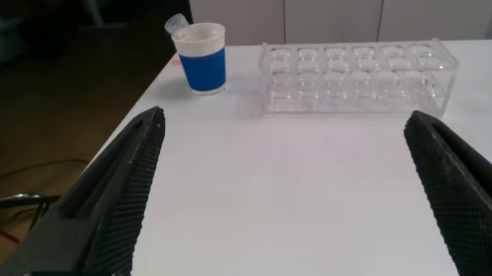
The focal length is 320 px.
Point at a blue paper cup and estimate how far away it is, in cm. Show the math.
Location: (199, 67)
Endpoints: (199, 24), (199, 93)
Size in pixels = 93 - 24 = 69 px
True size ≈ 10.8 cm
Depth = focal length × true size / size in pixels = 320 × 10.8 / 69 = 50.1 cm
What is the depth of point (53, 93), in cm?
219.8
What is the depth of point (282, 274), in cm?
26.2
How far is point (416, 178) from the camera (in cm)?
33.3
